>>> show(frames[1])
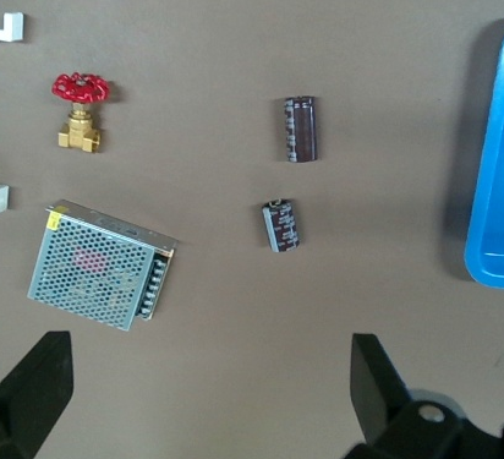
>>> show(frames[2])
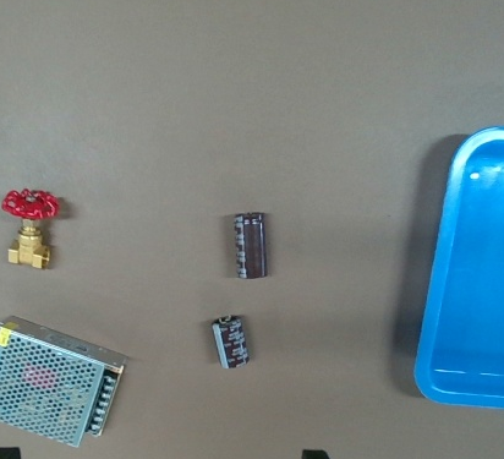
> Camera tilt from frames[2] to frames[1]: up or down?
Down.
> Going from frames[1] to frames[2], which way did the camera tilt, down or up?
Up.
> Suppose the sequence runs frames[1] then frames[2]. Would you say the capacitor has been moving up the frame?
No.
